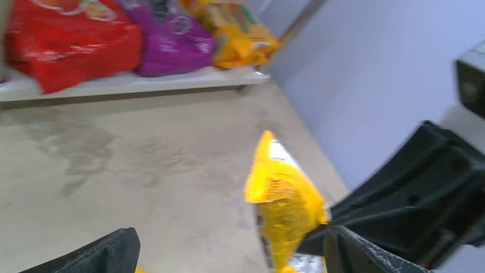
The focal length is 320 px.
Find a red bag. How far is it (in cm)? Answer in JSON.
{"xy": [72, 41], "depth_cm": 31.6}
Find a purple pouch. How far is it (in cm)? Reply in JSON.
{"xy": [178, 41], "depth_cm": 44.6}
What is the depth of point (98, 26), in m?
0.339
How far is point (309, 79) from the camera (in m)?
0.800
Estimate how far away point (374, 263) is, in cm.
9.6
